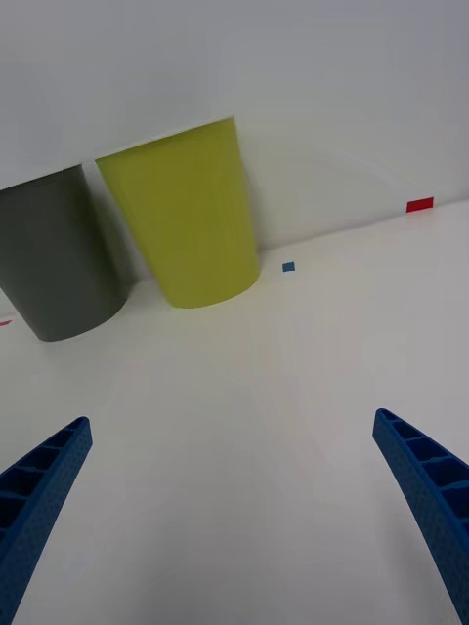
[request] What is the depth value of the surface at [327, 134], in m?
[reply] 0.592 m
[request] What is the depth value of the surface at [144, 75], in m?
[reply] 0.555 m
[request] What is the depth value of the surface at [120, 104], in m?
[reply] 0.577 m
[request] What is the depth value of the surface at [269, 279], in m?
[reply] 0.574 m
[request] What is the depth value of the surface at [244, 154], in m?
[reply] 0.610 m
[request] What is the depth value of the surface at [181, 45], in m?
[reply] 0.535 m
